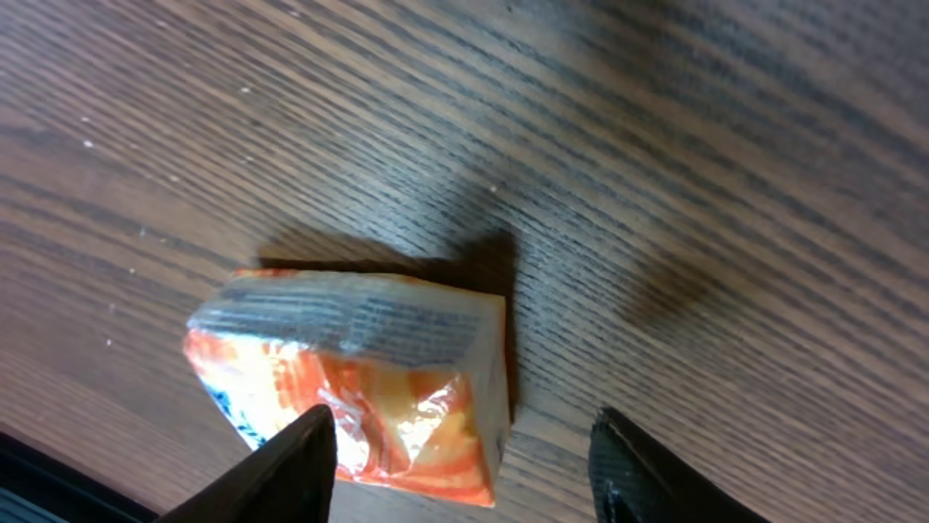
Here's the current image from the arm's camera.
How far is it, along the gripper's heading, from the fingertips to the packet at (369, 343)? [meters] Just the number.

0.012

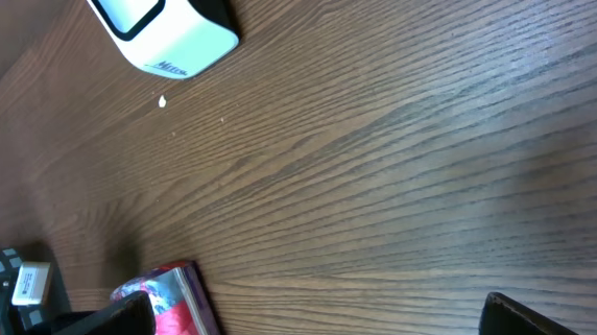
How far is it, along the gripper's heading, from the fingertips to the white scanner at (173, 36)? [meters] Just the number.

0.212

